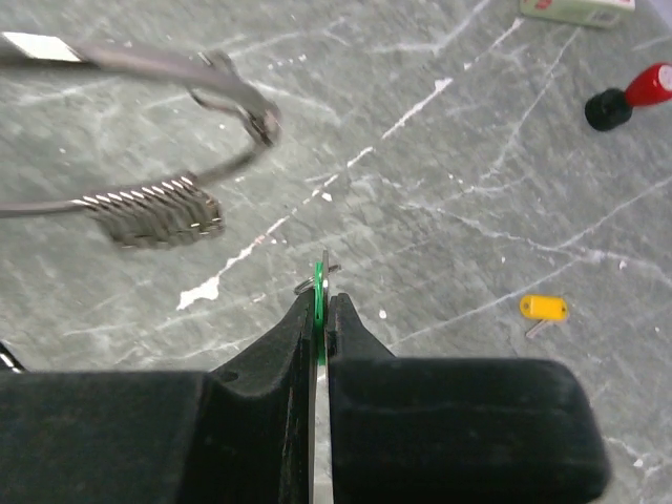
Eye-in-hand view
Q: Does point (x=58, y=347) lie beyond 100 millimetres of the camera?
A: Yes.
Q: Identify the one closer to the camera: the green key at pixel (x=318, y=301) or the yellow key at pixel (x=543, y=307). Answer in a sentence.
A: Of the green key at pixel (x=318, y=301) and the yellow key at pixel (x=543, y=307), nearest the camera position is the green key.
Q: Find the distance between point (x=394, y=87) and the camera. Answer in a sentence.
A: Relative to the camera, point (x=394, y=87) sits at a depth of 386 millimetres.
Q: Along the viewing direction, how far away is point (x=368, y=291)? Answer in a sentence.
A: Point (x=368, y=291) has a depth from the camera of 356 millimetres.
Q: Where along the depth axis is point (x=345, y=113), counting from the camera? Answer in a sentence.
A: From where the picture was taken, point (x=345, y=113) is about 371 millimetres away.
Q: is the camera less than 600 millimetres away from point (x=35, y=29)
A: Yes.
